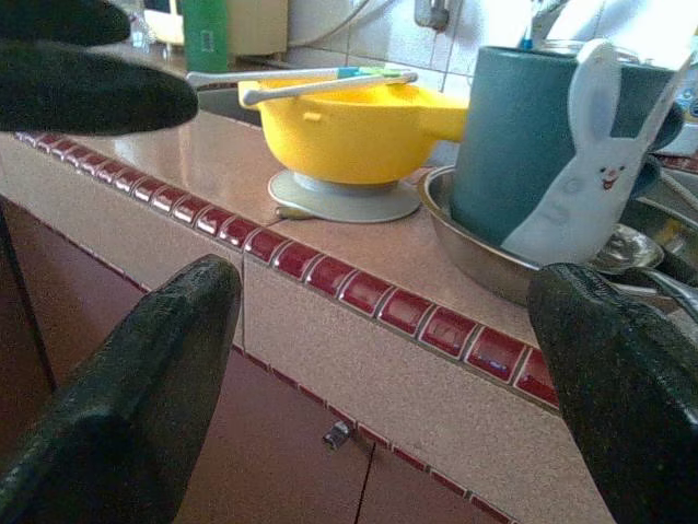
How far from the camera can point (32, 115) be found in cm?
13.1

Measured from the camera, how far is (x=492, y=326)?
0.590 ft

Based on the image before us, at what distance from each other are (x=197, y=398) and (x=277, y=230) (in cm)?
16.8

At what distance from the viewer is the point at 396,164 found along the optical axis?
0.234 meters

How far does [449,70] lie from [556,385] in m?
0.686

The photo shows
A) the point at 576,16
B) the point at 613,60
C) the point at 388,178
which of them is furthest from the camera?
the point at 576,16

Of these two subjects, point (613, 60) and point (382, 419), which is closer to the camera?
point (613, 60)

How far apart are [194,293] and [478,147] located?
155 mm

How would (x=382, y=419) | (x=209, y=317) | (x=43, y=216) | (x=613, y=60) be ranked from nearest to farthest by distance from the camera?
(x=209, y=317) < (x=613, y=60) < (x=382, y=419) < (x=43, y=216)

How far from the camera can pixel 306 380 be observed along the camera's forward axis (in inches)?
9.26

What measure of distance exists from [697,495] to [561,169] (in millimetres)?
137

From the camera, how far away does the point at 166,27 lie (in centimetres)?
75.3

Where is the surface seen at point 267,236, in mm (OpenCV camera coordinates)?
(-42, -13, 225)

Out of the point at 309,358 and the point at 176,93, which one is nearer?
the point at 176,93

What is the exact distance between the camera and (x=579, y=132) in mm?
161

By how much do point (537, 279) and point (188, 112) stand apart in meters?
0.143

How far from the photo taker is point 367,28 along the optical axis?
736mm

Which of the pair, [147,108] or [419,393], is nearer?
[147,108]

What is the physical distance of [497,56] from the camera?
175 millimetres

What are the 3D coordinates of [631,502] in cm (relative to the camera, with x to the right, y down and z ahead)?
(4.2, 3.5, 6.5)

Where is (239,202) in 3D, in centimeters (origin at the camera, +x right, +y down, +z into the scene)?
(-6.5, -3.5, 25.9)

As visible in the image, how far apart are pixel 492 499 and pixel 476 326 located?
0.077 meters

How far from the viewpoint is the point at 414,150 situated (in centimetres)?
23.3
